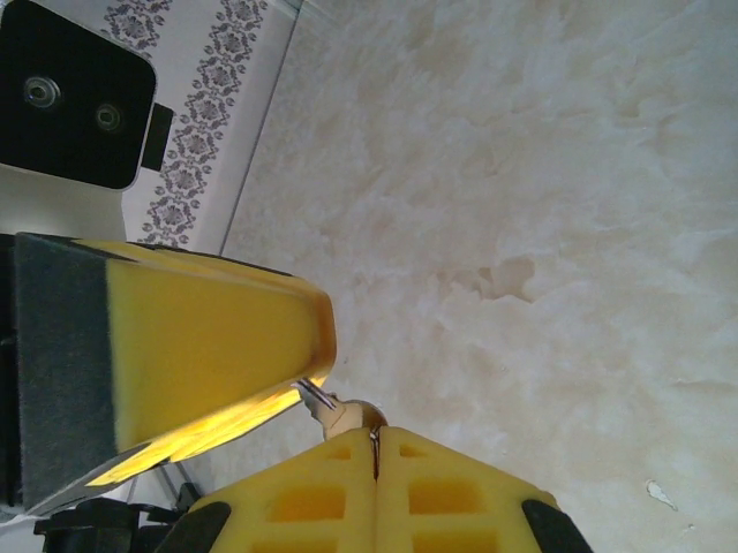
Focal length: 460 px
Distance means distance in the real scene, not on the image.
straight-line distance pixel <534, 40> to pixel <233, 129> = 0.57 meters.
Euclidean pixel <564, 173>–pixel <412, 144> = 0.15 meters.
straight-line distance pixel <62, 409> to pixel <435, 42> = 0.41 meters.
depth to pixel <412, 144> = 0.38 meters.
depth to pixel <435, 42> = 0.40 meters.
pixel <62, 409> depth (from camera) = 0.09 meters.
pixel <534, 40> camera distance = 0.31 meters.
